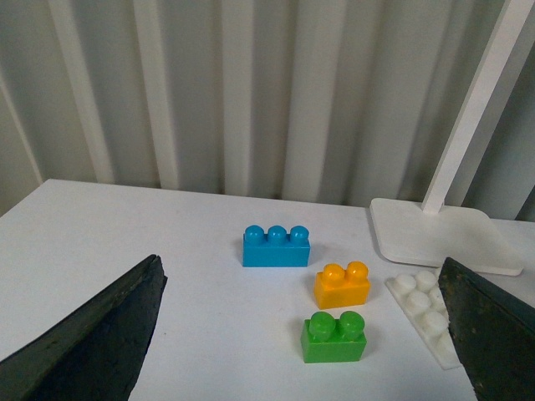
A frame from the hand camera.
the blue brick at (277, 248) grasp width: 0.063 m
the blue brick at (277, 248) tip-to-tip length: 0.095 m
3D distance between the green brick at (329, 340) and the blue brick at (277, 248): 0.157 m
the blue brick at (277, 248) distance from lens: 0.480 m
